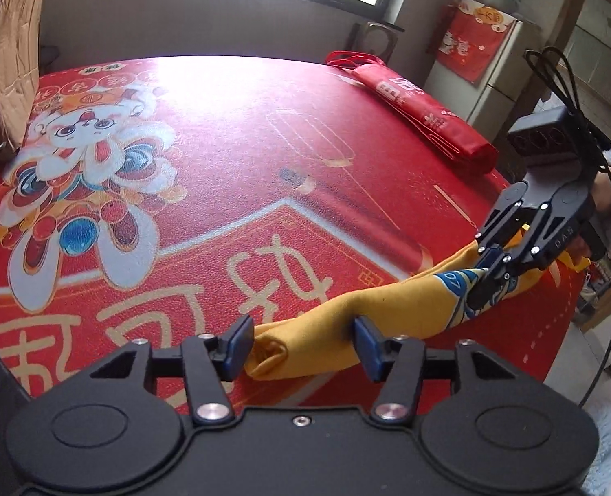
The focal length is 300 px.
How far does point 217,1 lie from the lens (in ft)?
3.31

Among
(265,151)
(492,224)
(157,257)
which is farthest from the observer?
(265,151)

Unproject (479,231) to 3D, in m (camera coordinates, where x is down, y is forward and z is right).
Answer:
(-0.017, 0.285, 0.185)

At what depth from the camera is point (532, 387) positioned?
0.06m

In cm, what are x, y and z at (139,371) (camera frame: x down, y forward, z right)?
(3.5, 7.1, -4.7)

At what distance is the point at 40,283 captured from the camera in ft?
0.51

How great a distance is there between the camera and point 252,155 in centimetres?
32.5

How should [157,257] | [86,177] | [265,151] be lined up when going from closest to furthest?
1. [157,257]
2. [86,177]
3. [265,151]

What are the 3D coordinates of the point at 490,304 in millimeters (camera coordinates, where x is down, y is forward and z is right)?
(50, 234, 166)

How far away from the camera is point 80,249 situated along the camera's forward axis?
18.6 cm

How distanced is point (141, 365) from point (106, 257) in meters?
0.15

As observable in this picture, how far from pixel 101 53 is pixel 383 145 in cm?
128.7

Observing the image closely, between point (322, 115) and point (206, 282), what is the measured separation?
36.5 centimetres

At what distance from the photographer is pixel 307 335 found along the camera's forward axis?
0.506 feet

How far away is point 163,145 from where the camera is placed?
0.30 m

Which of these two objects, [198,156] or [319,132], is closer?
[198,156]

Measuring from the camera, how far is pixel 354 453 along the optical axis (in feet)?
0.15

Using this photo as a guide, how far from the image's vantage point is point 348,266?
251 mm

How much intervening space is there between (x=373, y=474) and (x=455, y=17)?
2.32 m

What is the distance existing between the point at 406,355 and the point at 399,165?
0.37 metres

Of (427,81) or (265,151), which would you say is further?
(427,81)

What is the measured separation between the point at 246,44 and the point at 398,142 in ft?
4.07

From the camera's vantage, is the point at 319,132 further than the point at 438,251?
Yes
